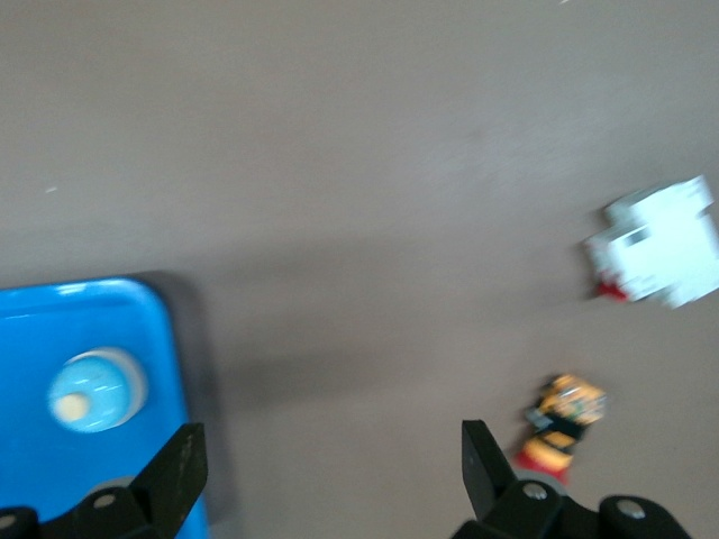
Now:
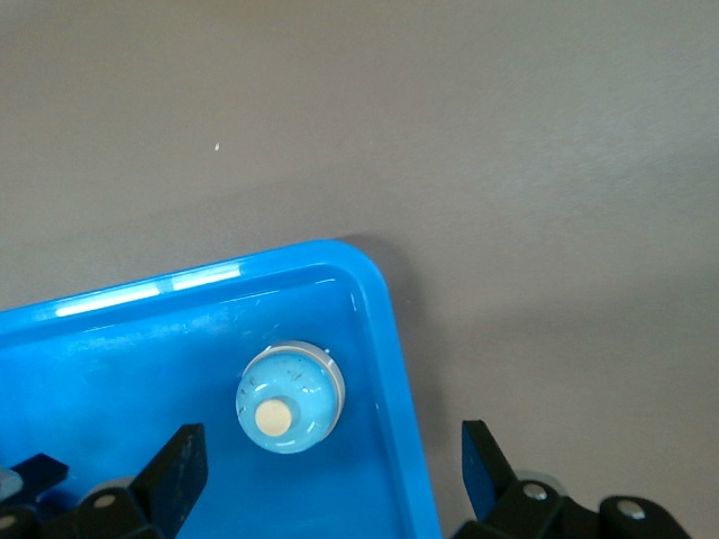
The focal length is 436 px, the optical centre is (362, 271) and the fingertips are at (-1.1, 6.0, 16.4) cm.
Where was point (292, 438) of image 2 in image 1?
[88, 422]
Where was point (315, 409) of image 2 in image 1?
[109, 402]
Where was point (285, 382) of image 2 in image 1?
[85, 381]
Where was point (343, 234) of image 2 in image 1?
[143, 269]
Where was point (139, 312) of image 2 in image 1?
out of view
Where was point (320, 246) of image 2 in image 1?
[116, 282]
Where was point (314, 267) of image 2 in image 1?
[112, 297]
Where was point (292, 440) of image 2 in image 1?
[89, 424]
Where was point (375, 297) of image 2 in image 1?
[160, 324]
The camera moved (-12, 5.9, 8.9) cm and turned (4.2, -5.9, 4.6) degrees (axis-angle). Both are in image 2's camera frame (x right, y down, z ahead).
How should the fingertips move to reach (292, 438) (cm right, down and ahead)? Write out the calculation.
In image 1: (88, 422)
Lens distortion: small
Without the rotation = (88, 422) rotated by (-4.2, 5.9, -4.6) degrees = (154, 469)
Parallax in x = 154 - 292 = -138 px
Pixels from centre = 154 - 362 = -208 px
Depth = (focal length * move right - pixels from centre * move ahead) / parallax = (436 * (-12) - (-208) * 8.9) / (-138) = (-5232 - (-1851.2)) / (-138) = -3380.8 / (-138) = 24.5 cm
Right of the camera = (x - centre x) * depth / focal length = (292 - 362) * 24.5 / 436 = -3.9 cm
Down from the camera = (y - centre y) * depth / focal length = (438 - 271) * 24.5 / 436 = 9.4 cm
From the fingertips = (right, down, depth) - fingertips = (-3.9, 9.4, 24.5) - (-1.1, 6.0, 16.4) = (-2.8, 3.4, 8.1) cm
Between the fingers? no
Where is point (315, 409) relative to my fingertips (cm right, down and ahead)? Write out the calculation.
In image 1: (109, 402)
Lens distortion: small
Without the rotation = (109, 402) rotated by (-4.2, 5.9, -4.6) degrees = (172, 448)
Parallax in x = 172 - 315 = -143 px
Pixels from centre = 172 - 362 = -190 px
Depth = (focal length * move right - pixels from centre * move ahead) / parallax = (436 * (-12) - (-190) * 8.9) / (-143) = (-5232 - (-1691)) / (-143) = -3541 / (-143) = 24.8 cm
Right of the camera = (x - centre x) * depth / focal length = (315 - 362) * 24.8 / 436 = -2.7 cm
Down from the camera = (y - centre y) * depth / focal length = (409 - 271) * 24.8 / 436 = 7.8 cm
From the fingertips = (right, down, depth) - fingertips = (-2.7, 7.8, 24.8) - (-1.1, 6.0, 16.4) = (-1.6, 1.8, 8.4) cm
Between the fingers? no
